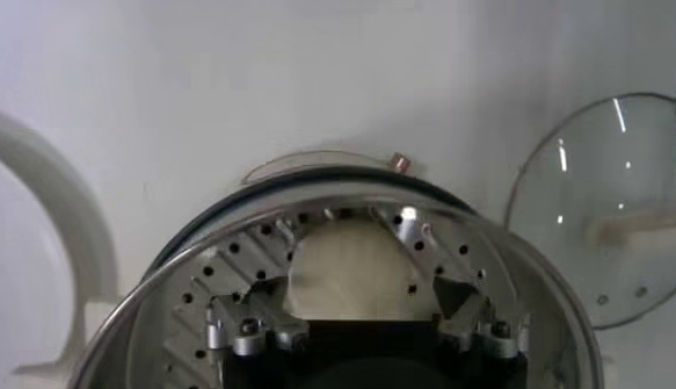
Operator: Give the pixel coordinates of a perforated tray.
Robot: x=230, y=264
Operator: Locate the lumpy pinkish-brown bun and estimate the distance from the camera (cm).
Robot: This image doesn't seem to have a lumpy pinkish-brown bun in it.
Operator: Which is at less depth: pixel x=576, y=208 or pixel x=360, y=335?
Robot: Pixel x=360, y=335
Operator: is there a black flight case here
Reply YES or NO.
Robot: NO
